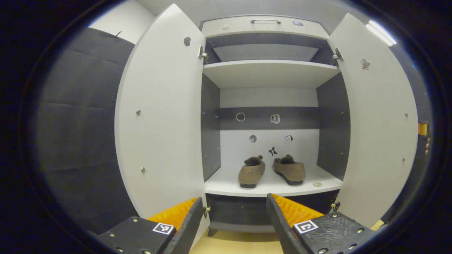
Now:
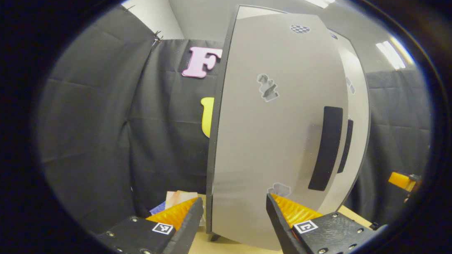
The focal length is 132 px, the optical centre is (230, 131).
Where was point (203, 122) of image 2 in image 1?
hidden
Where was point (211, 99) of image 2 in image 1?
hidden
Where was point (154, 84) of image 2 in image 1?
hidden
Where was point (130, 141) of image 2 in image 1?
hidden
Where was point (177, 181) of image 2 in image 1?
hidden
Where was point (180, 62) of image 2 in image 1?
hidden
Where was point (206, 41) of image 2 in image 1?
hidden
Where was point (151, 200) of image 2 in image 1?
hidden
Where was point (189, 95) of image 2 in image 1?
hidden
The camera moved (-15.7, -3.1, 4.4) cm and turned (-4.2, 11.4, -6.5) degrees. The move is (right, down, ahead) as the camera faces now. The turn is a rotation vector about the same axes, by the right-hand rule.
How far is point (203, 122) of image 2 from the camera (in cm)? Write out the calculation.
Same point in image 1: hidden, so can't triangulate
Depth ≈ 83.8 cm
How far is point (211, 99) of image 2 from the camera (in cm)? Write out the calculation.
Same point in image 1: hidden, so can't triangulate
Depth ≈ 85.0 cm
